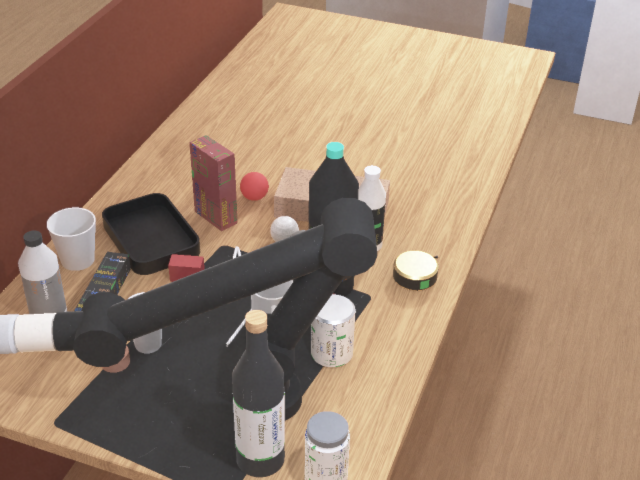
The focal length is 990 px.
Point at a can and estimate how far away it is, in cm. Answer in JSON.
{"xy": [415, 270], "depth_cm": 186.6}
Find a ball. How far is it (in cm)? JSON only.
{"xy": [254, 186], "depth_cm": 204.9}
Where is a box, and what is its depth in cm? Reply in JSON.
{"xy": [214, 182], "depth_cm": 194.2}
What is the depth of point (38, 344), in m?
1.51
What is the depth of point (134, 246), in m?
1.96
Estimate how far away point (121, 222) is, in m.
2.02
